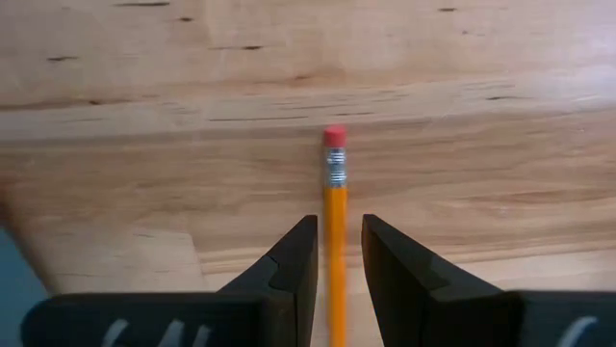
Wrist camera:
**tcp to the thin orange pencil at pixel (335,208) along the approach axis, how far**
0.006 m

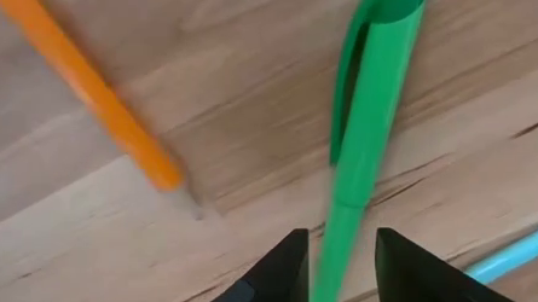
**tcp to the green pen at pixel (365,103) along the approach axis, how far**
0.006 m

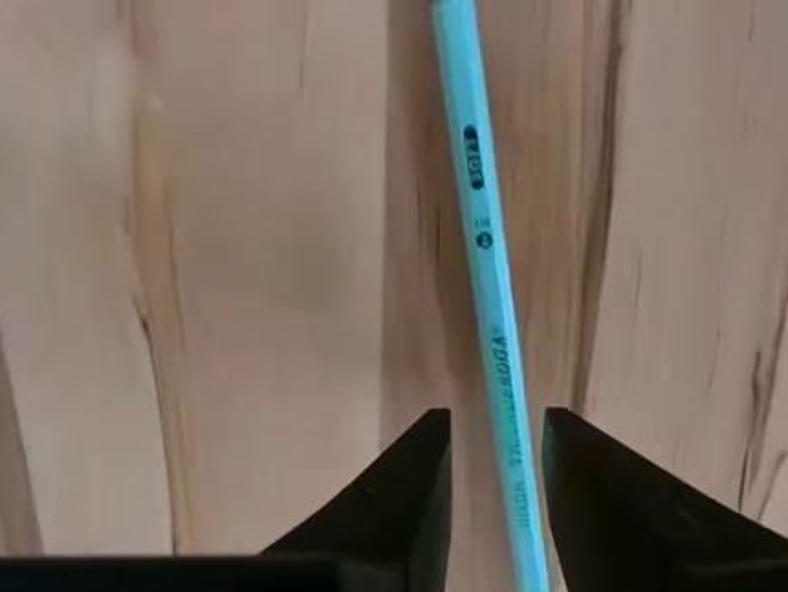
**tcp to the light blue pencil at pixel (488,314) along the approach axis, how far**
0.015 m

